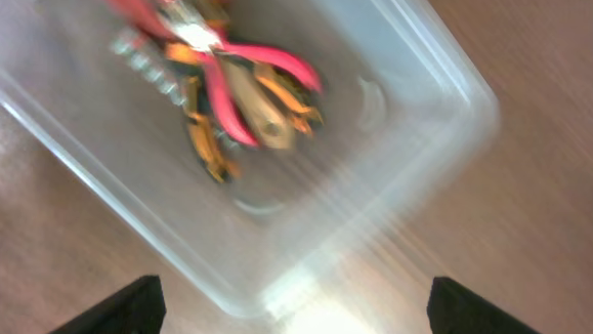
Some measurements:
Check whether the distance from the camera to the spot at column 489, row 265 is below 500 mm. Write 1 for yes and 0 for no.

1

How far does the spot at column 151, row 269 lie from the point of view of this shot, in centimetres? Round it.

30 cm, roughly.

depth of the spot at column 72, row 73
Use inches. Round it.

The camera is 11 in from the spot at column 72, row 73.

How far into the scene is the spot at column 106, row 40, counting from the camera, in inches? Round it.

The camera is 11 in from the spot at column 106, row 40.

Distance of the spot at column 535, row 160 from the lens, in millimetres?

The camera is 293 mm from the spot at column 535, row 160.

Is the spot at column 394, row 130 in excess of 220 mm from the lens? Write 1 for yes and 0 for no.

1

